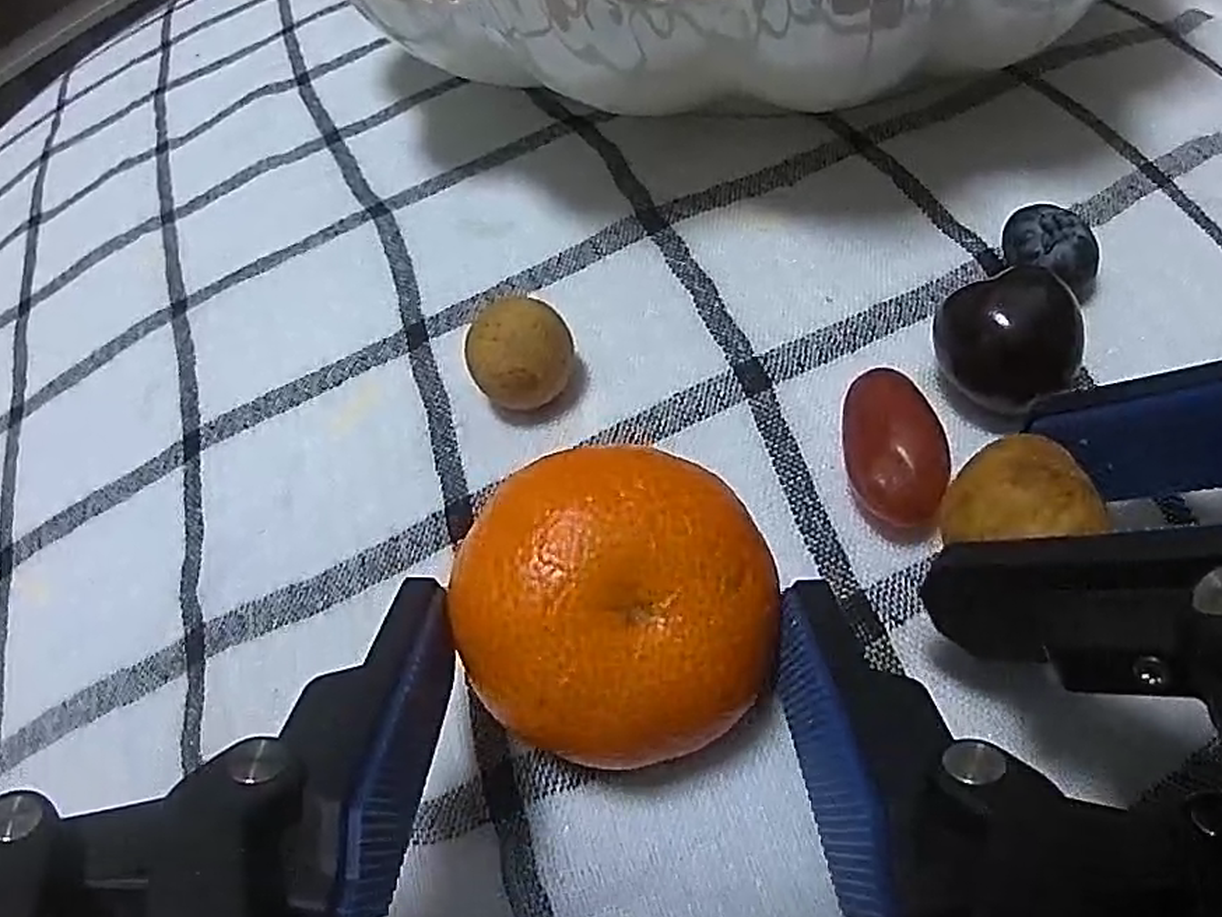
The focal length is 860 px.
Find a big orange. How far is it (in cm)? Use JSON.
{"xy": [611, 601], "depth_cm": 10.5}
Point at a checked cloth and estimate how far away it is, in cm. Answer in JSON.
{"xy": [161, 418], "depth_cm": 19.4}
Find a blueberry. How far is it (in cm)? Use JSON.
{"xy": [1046, 235], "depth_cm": 15.9}
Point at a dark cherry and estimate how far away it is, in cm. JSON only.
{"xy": [1008, 336], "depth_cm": 13.8}
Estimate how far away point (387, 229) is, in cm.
22.2
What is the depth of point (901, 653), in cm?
12.7
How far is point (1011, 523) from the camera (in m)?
0.108
